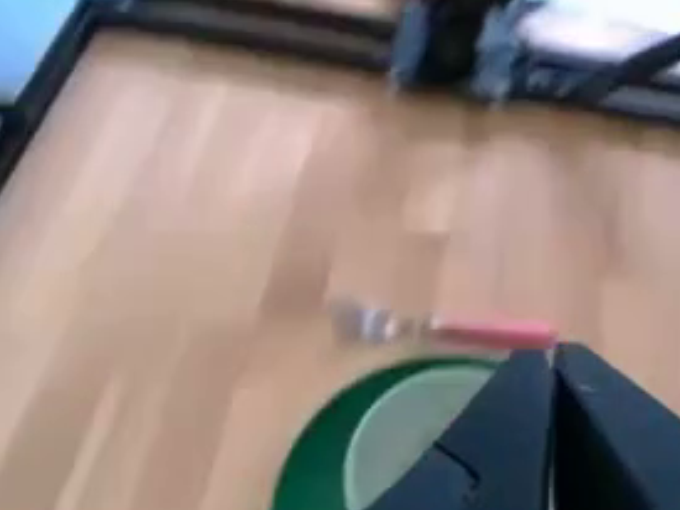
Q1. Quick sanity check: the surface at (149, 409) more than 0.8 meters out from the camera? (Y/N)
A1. N

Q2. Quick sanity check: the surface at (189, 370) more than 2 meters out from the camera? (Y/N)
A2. N

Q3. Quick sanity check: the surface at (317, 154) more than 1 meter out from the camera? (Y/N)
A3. N

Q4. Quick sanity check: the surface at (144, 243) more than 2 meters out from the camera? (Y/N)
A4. N

